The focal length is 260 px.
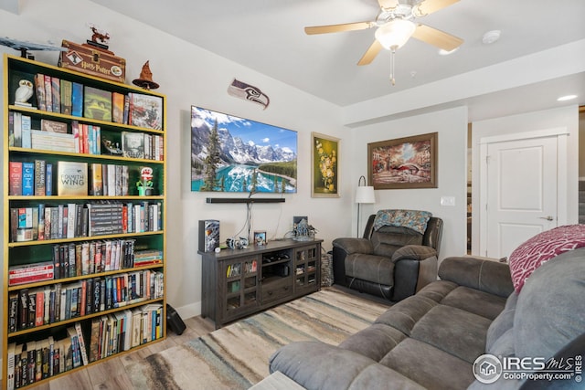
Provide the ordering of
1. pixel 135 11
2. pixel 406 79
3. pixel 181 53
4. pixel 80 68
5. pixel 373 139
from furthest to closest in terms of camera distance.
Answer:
pixel 373 139 > pixel 406 79 > pixel 181 53 > pixel 135 11 > pixel 80 68

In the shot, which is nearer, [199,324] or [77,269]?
[77,269]

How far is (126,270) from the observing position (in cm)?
194

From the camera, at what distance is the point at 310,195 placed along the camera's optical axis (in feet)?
12.4

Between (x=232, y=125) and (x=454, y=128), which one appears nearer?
(x=232, y=125)

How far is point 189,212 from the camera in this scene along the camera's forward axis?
2543 millimetres

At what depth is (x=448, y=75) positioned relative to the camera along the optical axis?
3.13 meters

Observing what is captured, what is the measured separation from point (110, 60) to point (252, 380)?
2.45 m

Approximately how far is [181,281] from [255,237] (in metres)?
0.85

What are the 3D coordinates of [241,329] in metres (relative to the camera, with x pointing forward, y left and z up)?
(2.28, 0.45, -1.19)

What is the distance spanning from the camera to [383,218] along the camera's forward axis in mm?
3693

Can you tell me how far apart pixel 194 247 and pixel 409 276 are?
2.24 meters

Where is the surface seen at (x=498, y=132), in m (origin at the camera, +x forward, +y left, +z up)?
(3.95, -3.17, 0.96)

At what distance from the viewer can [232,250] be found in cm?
253

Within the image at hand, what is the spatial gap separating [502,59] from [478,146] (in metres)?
1.68

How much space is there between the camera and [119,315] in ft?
6.42

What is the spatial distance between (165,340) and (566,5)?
4136 mm

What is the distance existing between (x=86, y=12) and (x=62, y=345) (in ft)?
8.03

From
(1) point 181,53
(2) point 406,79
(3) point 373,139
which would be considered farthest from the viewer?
(3) point 373,139

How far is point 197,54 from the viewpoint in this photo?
103 inches

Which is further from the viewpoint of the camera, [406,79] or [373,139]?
[373,139]

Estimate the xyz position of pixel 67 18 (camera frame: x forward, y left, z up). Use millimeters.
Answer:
(1923, 1690, 1323)

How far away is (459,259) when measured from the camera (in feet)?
7.00
